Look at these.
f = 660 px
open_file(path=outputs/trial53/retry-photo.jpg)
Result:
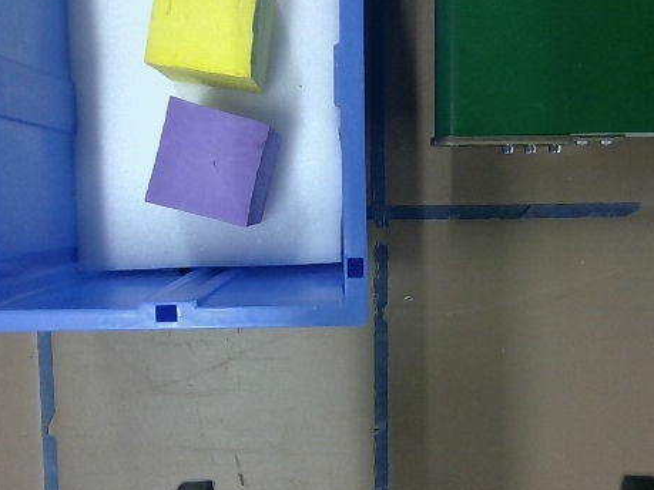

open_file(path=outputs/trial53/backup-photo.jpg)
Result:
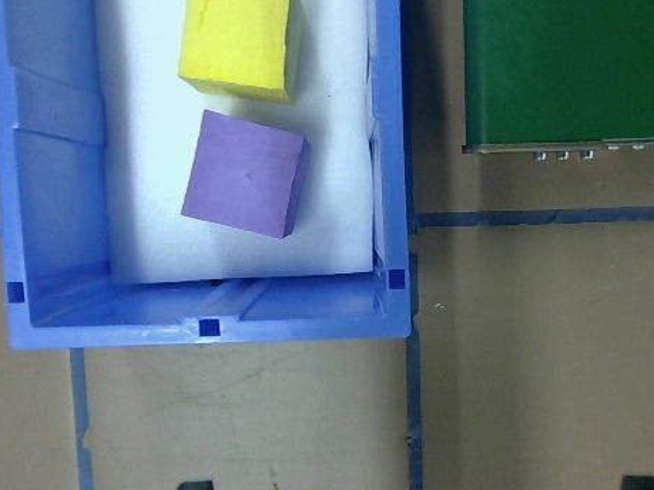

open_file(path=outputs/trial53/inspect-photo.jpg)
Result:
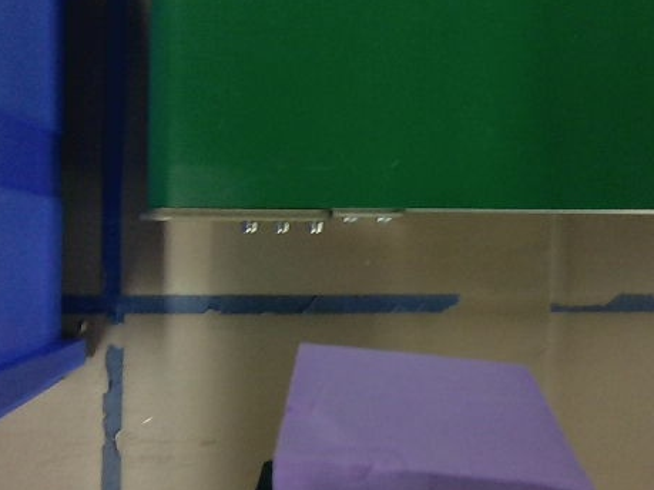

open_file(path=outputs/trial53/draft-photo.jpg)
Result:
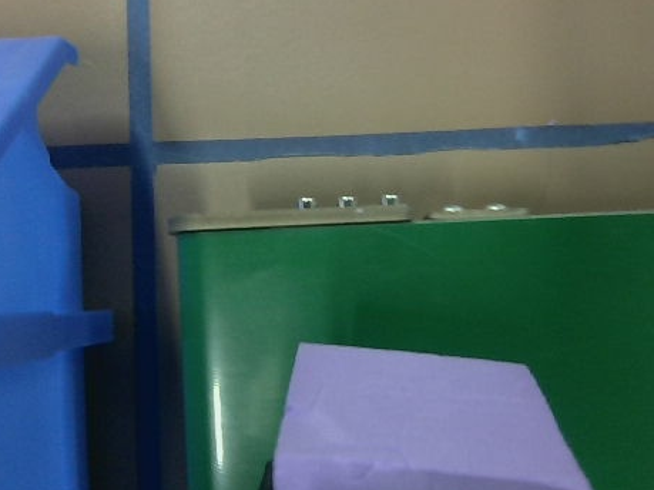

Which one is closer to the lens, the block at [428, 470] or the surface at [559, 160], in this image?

the block at [428, 470]

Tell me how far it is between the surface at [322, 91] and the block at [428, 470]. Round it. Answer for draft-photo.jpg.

0.20 meters

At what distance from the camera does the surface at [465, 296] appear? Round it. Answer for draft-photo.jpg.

0.21 meters

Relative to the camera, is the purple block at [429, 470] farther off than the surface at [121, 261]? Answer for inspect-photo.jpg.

no

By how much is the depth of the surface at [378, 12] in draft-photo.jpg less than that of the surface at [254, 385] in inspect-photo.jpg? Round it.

0.06 meters

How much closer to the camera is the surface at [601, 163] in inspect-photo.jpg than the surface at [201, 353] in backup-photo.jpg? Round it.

0.19 meters

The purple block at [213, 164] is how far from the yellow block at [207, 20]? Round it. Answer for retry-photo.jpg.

0.08 meters

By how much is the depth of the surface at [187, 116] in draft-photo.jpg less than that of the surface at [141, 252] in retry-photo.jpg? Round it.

0.15 meters

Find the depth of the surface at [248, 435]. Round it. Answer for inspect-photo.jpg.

0.35 meters

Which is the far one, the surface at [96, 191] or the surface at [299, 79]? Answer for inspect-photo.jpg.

the surface at [96, 191]

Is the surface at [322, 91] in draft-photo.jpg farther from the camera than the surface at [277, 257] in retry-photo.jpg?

no

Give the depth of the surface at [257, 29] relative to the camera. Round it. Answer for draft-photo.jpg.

0.29 meters

